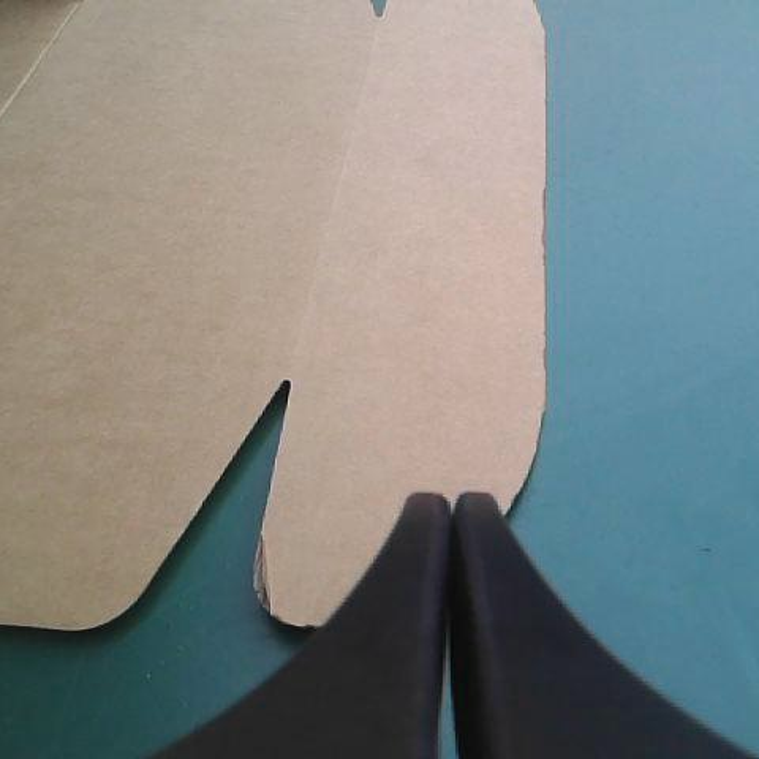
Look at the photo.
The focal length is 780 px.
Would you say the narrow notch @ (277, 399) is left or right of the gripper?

Left!

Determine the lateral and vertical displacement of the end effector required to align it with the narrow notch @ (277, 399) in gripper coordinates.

64 mm to the left and 52 mm down

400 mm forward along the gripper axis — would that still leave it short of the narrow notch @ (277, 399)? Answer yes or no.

no

